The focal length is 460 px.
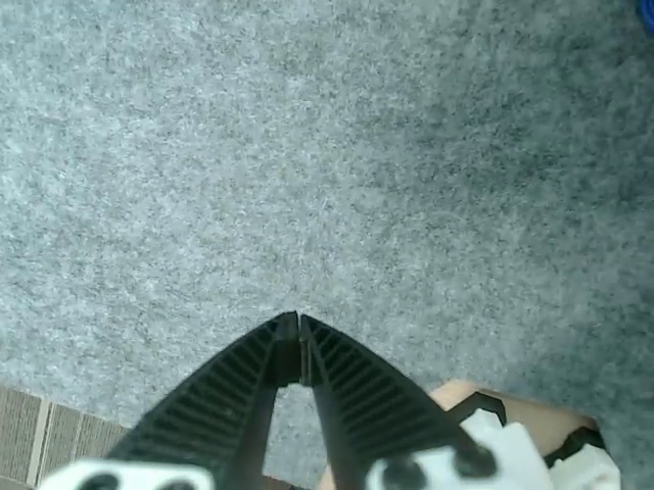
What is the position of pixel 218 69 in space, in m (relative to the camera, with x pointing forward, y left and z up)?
(0.194, 0.045, 0.074)

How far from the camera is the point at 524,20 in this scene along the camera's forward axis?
17.9 centimetres

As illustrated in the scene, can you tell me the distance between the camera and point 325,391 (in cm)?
10.1

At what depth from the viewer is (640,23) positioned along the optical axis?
0.175m

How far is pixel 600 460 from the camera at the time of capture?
216mm

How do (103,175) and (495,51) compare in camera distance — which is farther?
(103,175)

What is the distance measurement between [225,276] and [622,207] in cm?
17.7

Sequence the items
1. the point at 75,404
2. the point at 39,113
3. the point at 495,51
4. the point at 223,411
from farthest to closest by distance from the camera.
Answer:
the point at 75,404 > the point at 39,113 > the point at 495,51 > the point at 223,411

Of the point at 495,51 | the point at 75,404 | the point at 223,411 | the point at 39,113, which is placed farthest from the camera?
the point at 75,404

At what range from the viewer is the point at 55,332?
9.23 inches

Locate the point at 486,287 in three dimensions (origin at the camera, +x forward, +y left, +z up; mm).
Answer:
(207, -73, -19)

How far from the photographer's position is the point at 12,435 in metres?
1.207

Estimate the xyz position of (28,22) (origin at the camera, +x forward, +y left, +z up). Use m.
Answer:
(0.195, 0.126, 0.095)

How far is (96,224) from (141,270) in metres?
0.029

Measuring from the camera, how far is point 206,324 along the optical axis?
0.743 feet

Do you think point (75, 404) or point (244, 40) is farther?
point (75, 404)

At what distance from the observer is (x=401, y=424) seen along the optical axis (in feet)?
0.287

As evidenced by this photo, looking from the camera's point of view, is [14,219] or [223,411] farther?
[14,219]

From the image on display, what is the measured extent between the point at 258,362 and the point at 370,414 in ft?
0.104

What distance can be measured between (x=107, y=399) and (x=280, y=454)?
0.095 metres

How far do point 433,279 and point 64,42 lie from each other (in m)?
0.190

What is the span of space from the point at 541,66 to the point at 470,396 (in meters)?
0.150

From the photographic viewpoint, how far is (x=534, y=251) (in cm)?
20.2
